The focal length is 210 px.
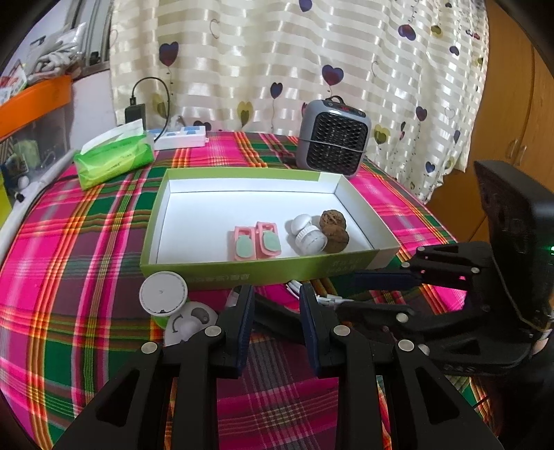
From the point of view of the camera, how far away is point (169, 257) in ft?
0.574

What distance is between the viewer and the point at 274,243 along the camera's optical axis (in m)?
0.184

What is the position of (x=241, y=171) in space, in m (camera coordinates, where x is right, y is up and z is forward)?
(-0.043, 0.078, 0.252)

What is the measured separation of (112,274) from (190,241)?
8.5cm

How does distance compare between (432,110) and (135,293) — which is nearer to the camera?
(135,293)

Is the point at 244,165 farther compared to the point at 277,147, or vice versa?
the point at 277,147

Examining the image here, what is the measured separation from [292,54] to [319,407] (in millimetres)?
618

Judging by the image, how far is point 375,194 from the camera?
1.186ft

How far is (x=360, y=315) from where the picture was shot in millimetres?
130

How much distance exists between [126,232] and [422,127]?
1003 mm

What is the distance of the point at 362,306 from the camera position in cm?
12.9

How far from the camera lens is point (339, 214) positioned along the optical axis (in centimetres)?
23.0

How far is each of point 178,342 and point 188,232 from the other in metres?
0.118

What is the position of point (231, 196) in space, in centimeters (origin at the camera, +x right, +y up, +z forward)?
(-5.7, 4.8, 25.9)

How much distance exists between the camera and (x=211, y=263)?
5.46 inches

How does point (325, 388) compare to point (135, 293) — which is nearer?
point (325, 388)

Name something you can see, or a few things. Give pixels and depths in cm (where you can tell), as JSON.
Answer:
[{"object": "green tissue pack", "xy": [114, 157], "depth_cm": 24.2}, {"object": "grey heater", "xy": [332, 138], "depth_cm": 30.6}, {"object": "white cable", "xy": [327, 298]}, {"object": "green box", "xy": [259, 273], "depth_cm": 16.1}, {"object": "white disc", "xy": [163, 293], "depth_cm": 11.9}, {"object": "white power strip", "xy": [180, 136], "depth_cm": 35.0}]

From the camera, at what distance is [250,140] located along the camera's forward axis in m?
0.450
